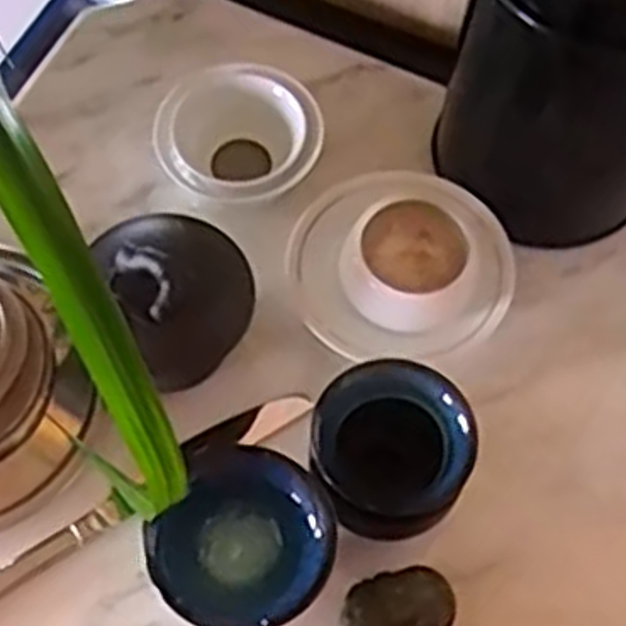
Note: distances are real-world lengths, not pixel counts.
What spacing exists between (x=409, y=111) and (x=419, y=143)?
0.068 feet

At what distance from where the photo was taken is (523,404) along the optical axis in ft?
1.437

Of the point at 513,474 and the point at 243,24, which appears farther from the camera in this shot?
the point at 243,24

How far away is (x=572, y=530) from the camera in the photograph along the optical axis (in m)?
0.418

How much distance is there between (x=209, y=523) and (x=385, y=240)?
0.145 m

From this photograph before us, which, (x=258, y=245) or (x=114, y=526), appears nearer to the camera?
(x=114, y=526)

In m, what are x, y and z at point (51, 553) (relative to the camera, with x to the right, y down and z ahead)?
(-0.106, 0.098, 0.409)

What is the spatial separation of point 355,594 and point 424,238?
0.502 ft

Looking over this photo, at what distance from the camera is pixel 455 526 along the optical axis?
1.364ft

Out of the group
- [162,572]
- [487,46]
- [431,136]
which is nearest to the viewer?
[162,572]

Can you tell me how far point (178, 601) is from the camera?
0.377 m

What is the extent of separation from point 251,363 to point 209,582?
10.3 centimetres

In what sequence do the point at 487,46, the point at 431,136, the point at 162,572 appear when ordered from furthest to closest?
1. the point at 431,136
2. the point at 487,46
3. the point at 162,572

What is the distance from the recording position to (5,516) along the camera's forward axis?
0.414 meters

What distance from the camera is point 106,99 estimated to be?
513 millimetres

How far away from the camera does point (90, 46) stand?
0.523m

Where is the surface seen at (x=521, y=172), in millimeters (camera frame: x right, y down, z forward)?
(88, -59, 443)

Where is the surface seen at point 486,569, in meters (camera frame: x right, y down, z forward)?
(0.069, 0.102, 0.410)

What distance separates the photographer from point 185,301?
0.400 metres

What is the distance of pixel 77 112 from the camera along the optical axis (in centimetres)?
50.7

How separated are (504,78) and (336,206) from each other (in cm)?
8.9

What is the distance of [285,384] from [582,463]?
0.420 feet
